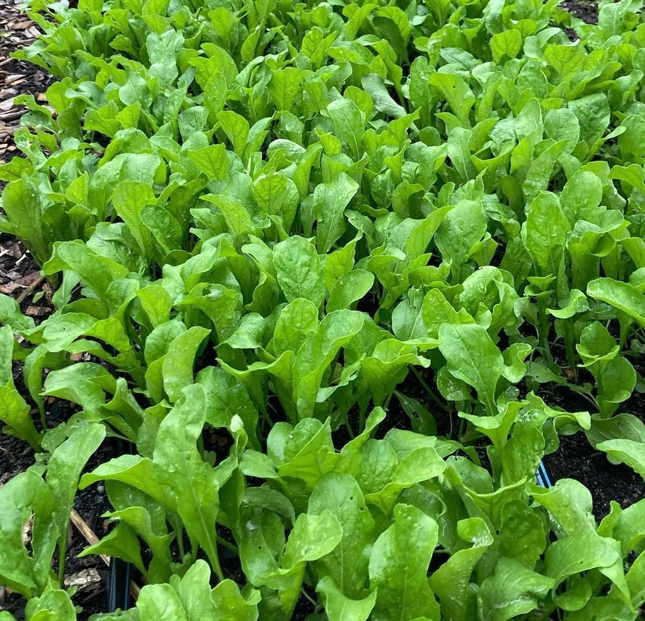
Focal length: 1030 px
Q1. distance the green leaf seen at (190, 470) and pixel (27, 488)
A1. roughly 125 mm

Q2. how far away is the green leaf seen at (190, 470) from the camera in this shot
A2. Looks like 672 mm.

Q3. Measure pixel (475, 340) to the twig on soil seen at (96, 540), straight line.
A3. Roughly 324 mm in a straight line.

